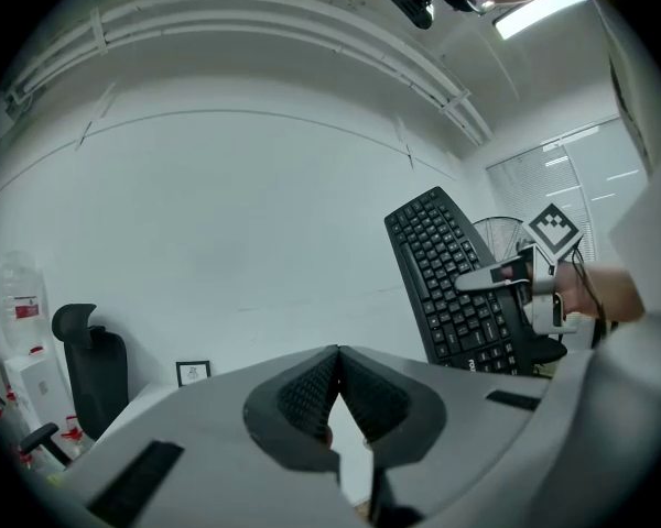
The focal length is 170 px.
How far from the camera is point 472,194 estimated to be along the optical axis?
173.6 cm

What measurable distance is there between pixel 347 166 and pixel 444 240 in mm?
898

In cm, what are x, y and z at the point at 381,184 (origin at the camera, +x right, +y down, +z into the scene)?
(34.6, -54.6, 103.4)

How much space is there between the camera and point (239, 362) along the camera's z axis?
24.25 inches

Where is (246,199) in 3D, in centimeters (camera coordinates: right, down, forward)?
(-39.4, -29.9, 70.2)

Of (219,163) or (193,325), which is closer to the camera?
(193,325)

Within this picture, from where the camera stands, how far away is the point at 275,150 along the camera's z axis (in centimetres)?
77.3

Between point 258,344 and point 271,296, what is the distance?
0.223m

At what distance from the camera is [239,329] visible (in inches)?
25.11

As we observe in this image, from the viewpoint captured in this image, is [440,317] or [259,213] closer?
[440,317]

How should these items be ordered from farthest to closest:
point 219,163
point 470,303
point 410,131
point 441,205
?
point 410,131 > point 219,163 > point 441,205 > point 470,303

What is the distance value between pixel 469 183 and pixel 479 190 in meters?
0.176

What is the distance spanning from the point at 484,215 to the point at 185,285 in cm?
306.0

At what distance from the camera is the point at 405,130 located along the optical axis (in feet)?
4.196

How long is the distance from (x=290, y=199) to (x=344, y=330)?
28.15 inches

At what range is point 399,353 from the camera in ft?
3.073

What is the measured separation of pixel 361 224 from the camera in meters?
0.931

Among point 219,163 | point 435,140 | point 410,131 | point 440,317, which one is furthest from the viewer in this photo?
point 435,140

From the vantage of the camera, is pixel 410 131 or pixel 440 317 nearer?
pixel 440 317

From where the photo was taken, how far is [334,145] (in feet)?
3.022

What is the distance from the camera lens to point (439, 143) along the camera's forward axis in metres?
1.542

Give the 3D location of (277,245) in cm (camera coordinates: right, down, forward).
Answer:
(-24.4, -8.3, 74.0)

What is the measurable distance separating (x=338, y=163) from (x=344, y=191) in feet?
0.658
